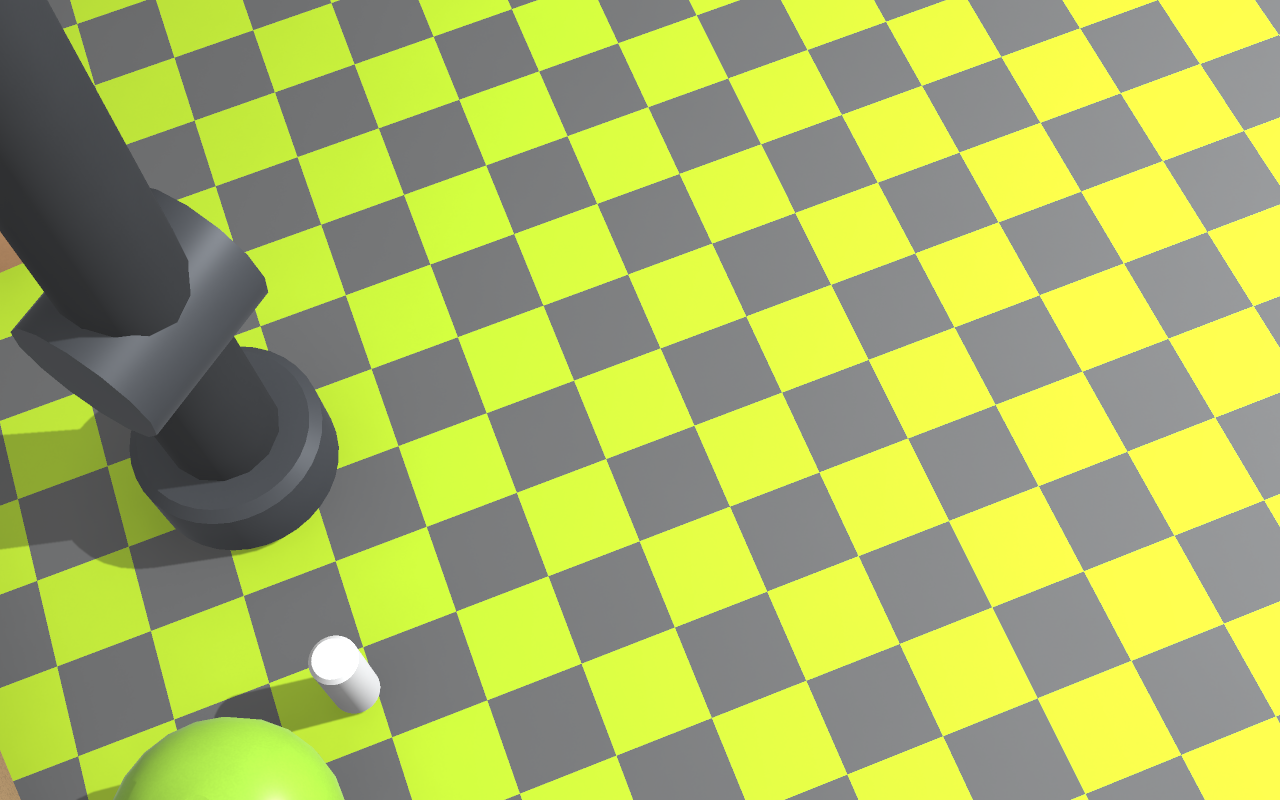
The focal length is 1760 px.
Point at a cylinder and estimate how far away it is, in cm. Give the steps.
Pixel: (344, 674)
Endpoints: (324, 689), (364, 659)
Span in pixels = √((364 - 324)² + (689 - 659)²) = 50 px
Actual span ≈ 1.7 cm
Distance from the camera = focal length × actual span / span in pixels = 1760 × 1.7 / 50 = 59.8 cm
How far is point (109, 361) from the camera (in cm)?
54.4
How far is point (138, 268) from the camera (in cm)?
52.2
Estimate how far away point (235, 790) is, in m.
0.561
